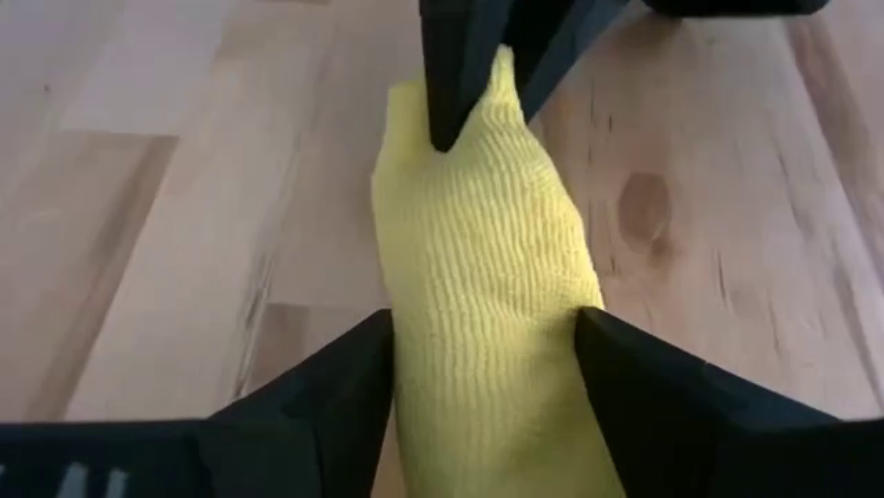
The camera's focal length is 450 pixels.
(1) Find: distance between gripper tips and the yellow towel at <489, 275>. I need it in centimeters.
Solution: 1.7 cm
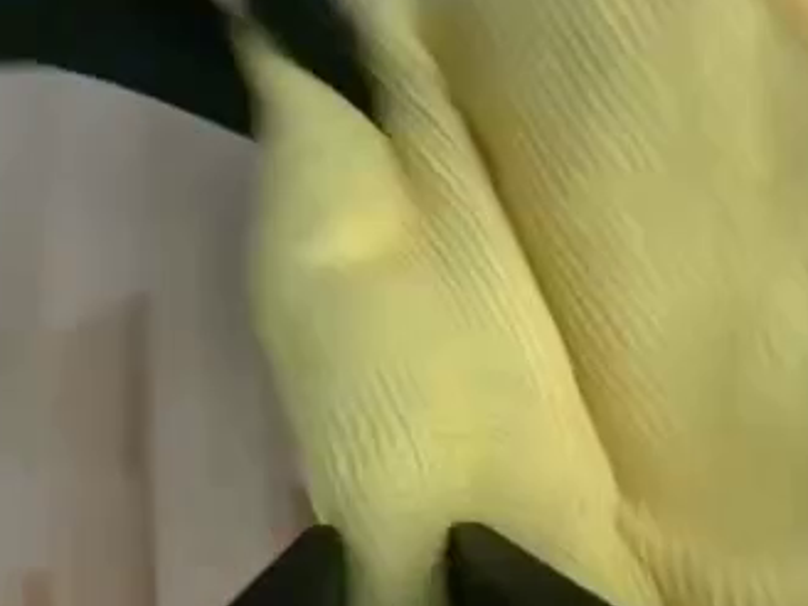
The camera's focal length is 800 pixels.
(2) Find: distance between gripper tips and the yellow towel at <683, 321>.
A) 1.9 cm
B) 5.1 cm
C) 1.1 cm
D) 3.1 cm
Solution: B
